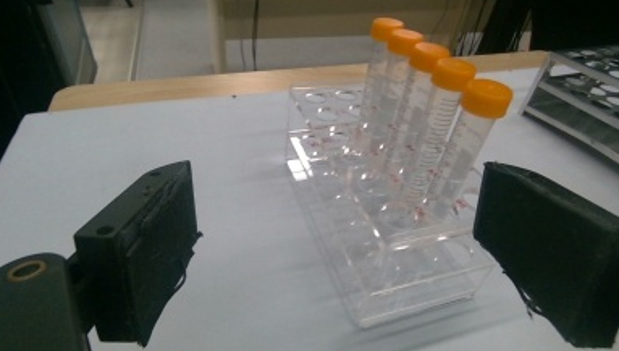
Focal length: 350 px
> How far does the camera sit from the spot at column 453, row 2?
around 163.4 cm
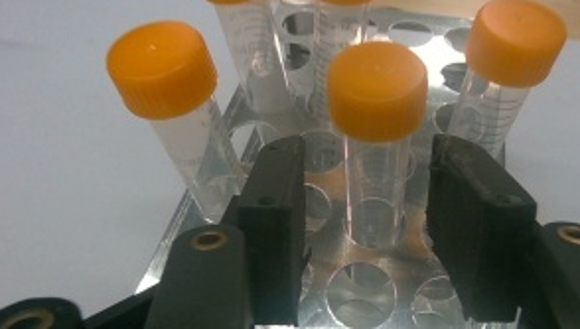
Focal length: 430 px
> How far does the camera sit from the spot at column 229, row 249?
around 7.1 cm
